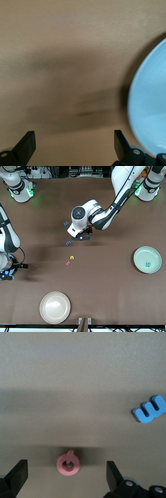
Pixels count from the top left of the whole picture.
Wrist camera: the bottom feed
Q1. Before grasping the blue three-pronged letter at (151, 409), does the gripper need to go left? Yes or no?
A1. no

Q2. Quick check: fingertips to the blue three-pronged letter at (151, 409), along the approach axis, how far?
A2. 0.8 cm along the approach axis.

